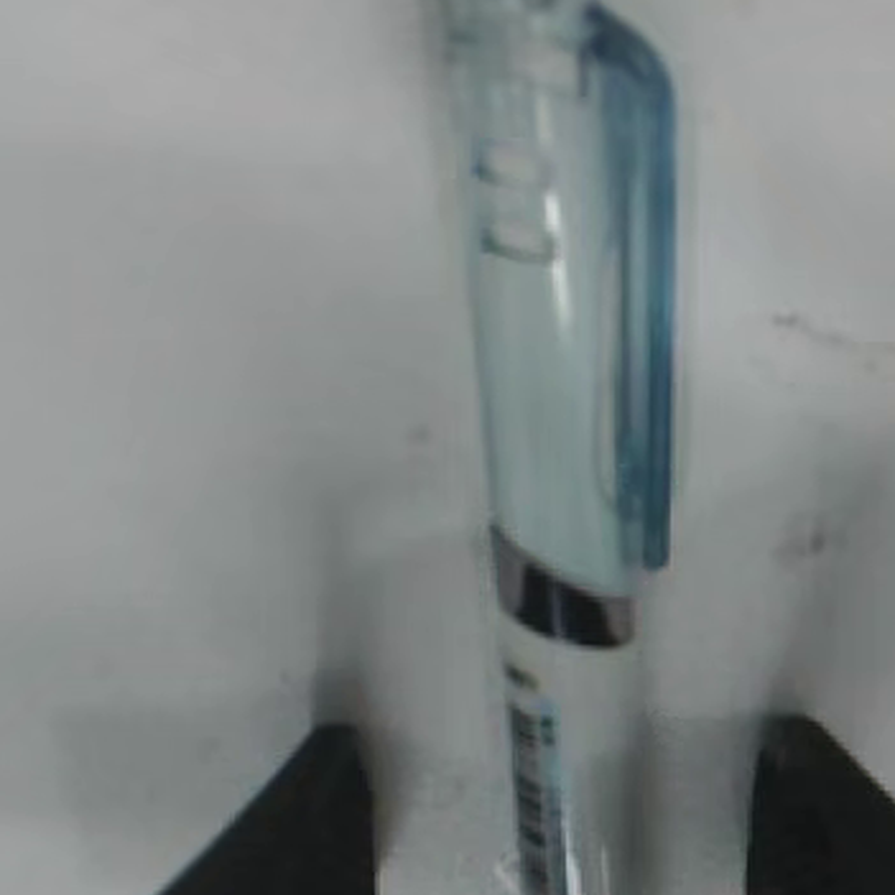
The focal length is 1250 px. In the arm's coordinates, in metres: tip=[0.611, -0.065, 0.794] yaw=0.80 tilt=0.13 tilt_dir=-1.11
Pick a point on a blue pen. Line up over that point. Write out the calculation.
Blue pen: pixel (567, 625)
Going straight down, the gripper lands at: (553, 758)
Offset right in the picture ≈ 0.001 m
Offset up in the picture ≈ 0.023 m
Picture right, in the arm's axes = (cos(yaw), sin(yaw)) = (cos(0.80), sin(0.80)) = (0.697, 0.717)
Picture up, in the arm's axes = (-sin(yaw), cos(yaw)) = (-0.717, 0.697)
Move = offset right × picture right + offset up × picture up = 0.001 × (0.697, 0.717) + 0.023 × (-0.717, 0.697) = (-0.016, 0.017) m
Goal = tip + move = (0.611, -0.065) + (-0.016, 0.017) = (0.595, -0.048) m
Length of the move = √((-0.016)² + 0.017²) = 0.023 m
Lined up to begin with (within 0.02 m)? 0.023 ≥ 0.02, so no
